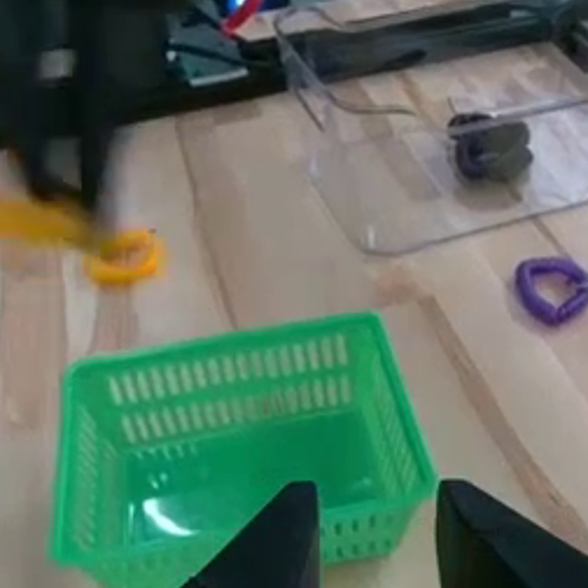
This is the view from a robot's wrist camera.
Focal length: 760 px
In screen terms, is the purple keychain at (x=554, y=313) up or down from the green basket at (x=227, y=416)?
Up.
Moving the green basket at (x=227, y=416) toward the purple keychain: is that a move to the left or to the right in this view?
Right.
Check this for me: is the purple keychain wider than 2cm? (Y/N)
Y.
